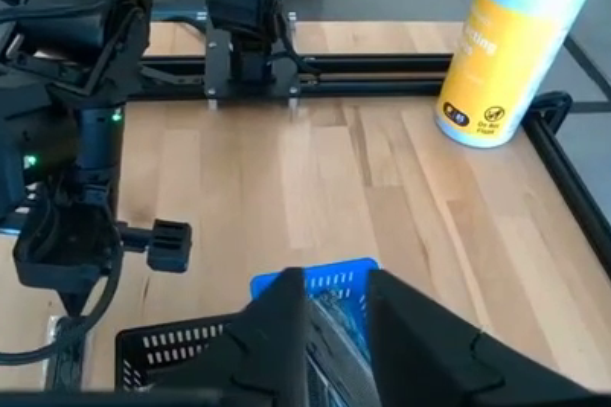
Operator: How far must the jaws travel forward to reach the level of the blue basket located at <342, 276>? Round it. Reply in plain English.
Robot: In the pointing direction, the distance still to close between the jaws and the blue basket located at <342, 276> is 30 cm.
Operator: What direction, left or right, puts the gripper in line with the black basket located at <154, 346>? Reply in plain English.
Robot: To center on the black basket located at <154, 346>, the arm must translate left.
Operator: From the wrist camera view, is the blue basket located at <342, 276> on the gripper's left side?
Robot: no
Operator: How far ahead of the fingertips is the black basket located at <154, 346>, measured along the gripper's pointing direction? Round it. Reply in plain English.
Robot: Looking down the gripper's axis, the fingertips are behind the black basket located at <154, 346> by 25 cm.
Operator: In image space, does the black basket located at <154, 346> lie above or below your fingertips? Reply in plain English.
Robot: The black basket located at <154, 346> appears below the fingertips in the photo.
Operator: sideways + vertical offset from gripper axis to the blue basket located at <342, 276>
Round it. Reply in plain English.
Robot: The in-plane displacement from the gripper axis to the blue basket located at <342, 276> amounts to 3 cm to the right and 16 cm down.
